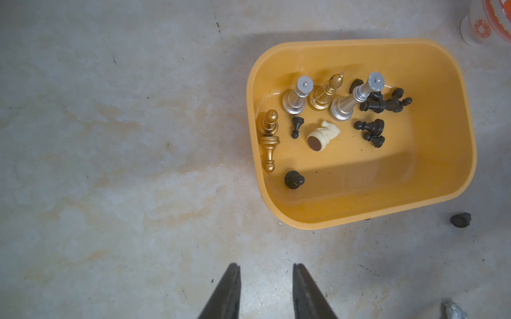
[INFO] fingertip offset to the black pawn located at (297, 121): 45 mm right; 36 mm up; 154 mm forward.
